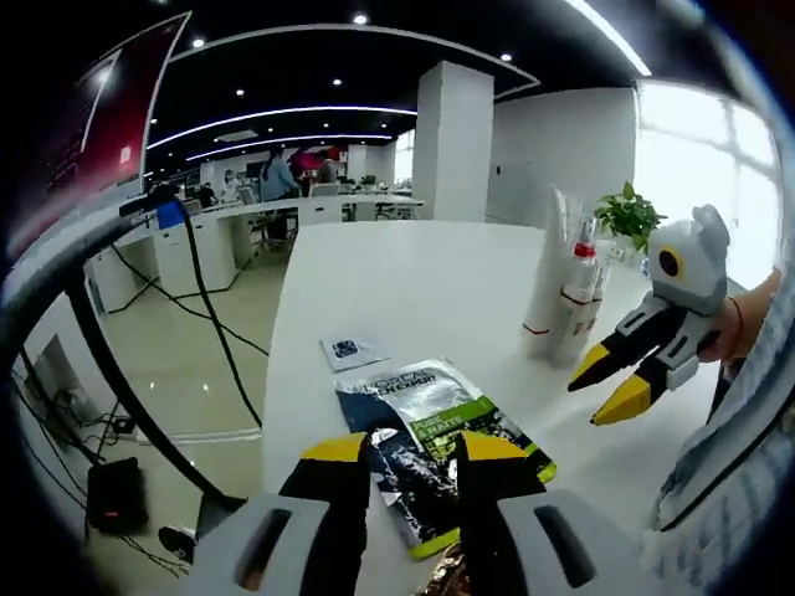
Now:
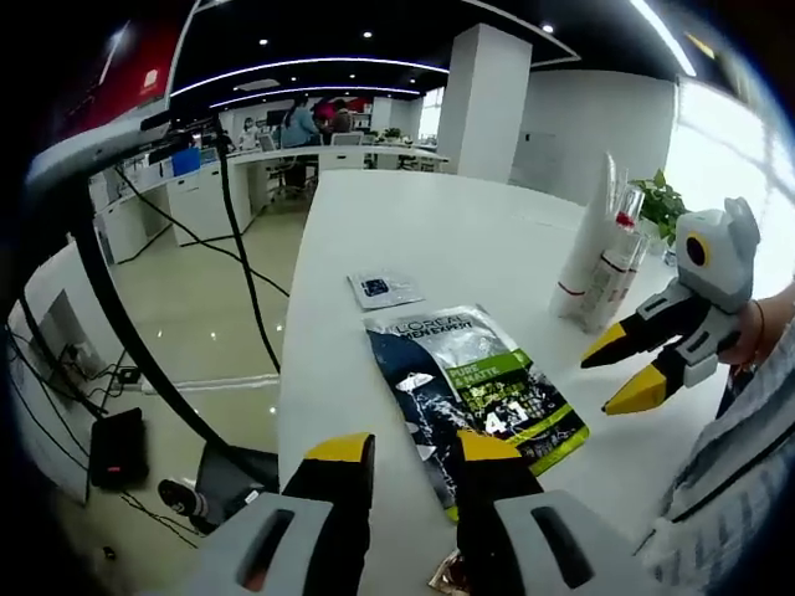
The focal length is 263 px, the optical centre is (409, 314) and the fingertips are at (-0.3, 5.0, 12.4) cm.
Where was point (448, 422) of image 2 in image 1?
[411, 471]
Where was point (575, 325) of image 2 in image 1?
[544, 363]
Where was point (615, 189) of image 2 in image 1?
[567, 222]
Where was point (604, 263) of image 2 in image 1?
[565, 299]
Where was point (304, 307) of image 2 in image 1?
[283, 369]
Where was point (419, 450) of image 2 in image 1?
[384, 496]
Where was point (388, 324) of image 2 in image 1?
[356, 384]
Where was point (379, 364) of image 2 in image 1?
[348, 422]
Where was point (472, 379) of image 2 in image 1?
[435, 429]
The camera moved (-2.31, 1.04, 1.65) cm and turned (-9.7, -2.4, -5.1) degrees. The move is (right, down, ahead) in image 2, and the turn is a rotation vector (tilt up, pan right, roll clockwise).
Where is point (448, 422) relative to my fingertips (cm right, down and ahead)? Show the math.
Match in image 1: (411, 471)
Lens distortion: too large to triangulate
Depth by eye ≈ 14.9 cm
Right of the camera ≈ 2.4 cm
Down from the camera ≈ 6.5 cm
Offset = (right, down, depth) - fingertips = (2.4, 6.5, 14.9) - (-0.3, 5.0, 12.4) = (2.7, 1.5, 2.5) cm
Between the fingers? no
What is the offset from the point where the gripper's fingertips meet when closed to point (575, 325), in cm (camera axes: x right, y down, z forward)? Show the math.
Match in image 1: (544, 363)
Lens distortion: too large to triangulate
Depth by eye ≈ 24.7 cm
Right of the camera ≈ 18.3 cm
Down from the camera ≈ 1.3 cm
Offset = (right, down, depth) - fingertips = (18.3, 1.3, 24.7) - (-0.3, 5.0, 12.4) = (18.6, -3.7, 12.3) cm
Between the fingers? no
